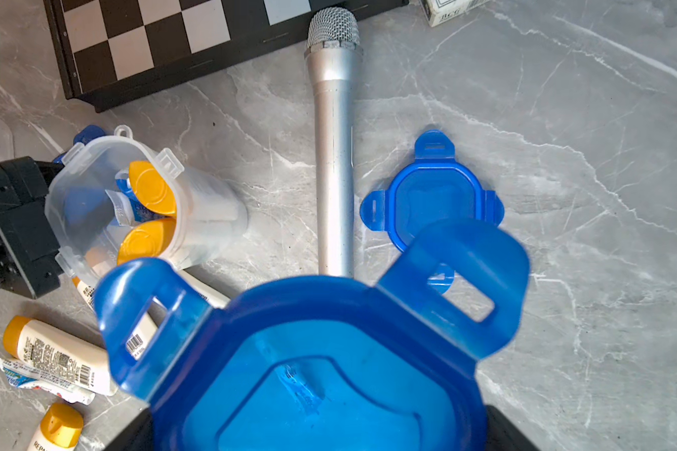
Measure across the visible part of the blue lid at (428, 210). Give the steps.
True size ~ 8.5 cm
Endpoints: (395, 244), (469, 170)
Apparent size = sqrt((469 - 395)**2 + (244 - 170)**2) = 105 px
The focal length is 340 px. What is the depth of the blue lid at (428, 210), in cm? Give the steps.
Distance from the camera = focal length * true size / apparent size = 340 * 8.5 / 105 = 27.5 cm
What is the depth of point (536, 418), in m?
0.300
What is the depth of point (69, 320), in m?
0.347
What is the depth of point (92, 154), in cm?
20.1
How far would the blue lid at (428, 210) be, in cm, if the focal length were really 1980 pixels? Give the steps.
Distance from the camera = focal length * true size / apparent size = 1980 * 8.5 / 105 = 160.3 cm
